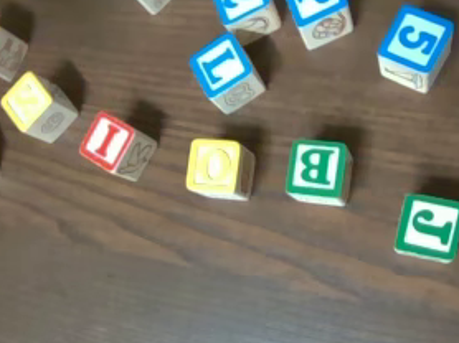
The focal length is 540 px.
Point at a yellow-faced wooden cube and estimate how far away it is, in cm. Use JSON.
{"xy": [220, 167], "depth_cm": 30.3}
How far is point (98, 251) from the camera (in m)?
0.36
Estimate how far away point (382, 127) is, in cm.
30.9
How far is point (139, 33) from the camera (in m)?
0.36
